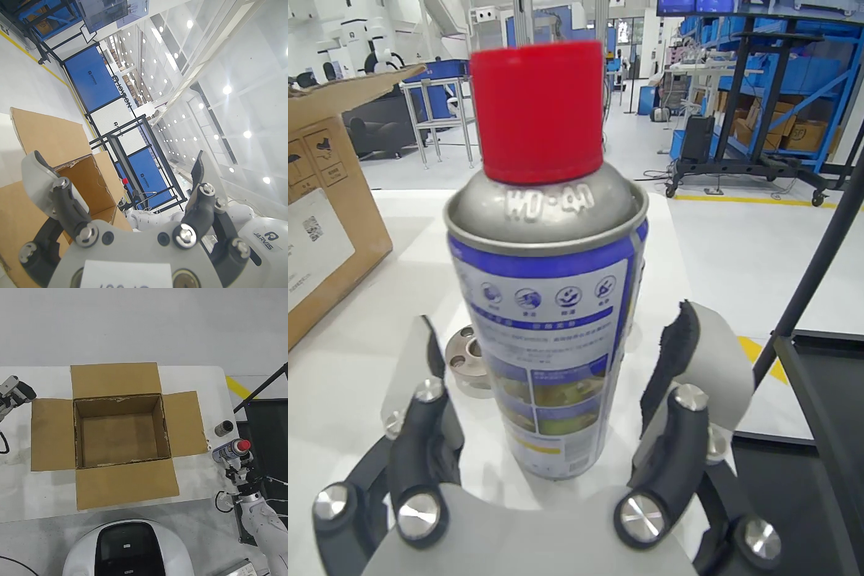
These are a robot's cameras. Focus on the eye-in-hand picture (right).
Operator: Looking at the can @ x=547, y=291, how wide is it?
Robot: 5.4 cm
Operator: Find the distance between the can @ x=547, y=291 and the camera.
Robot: 7.7 cm
